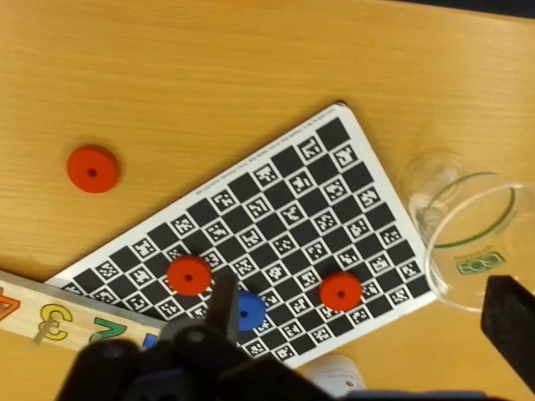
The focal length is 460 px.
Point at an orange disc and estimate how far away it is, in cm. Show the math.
Position in the image: (94, 165)
Edge pixels: (66, 168), (120, 168)
Size in the image = 120 - 66 = 54 px
True size ~ 3.9 cm
Depth = focal length * true size / size in the image = 460 * 3.9 / 54 = 33.2 cm
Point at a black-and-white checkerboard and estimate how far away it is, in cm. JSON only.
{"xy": [275, 218], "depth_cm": 37.3}
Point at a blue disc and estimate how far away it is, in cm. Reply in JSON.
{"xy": [253, 306], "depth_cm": 39.9}
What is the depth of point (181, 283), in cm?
38.5
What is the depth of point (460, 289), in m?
0.327
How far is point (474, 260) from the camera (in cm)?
34.9
